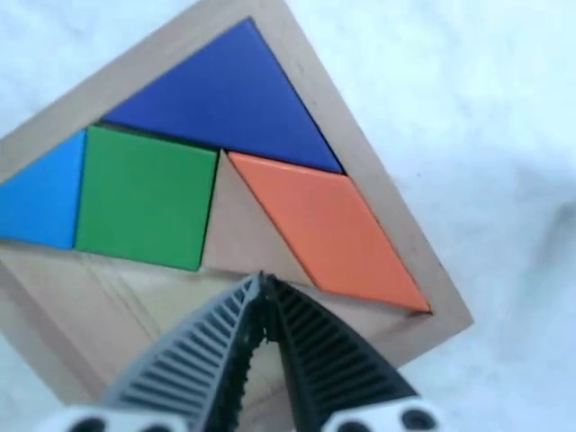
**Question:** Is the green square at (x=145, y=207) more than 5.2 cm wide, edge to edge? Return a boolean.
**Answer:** false

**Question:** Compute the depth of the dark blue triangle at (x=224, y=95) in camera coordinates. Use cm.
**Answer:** approx. 10.8 cm

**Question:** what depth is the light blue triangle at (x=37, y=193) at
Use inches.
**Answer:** approx. 4.4 in

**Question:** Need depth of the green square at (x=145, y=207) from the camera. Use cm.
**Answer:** approx. 11.3 cm

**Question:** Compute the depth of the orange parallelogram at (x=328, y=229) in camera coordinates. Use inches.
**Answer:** approx. 4.6 in

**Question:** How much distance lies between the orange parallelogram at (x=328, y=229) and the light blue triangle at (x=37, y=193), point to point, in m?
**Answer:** approx. 0.081 m

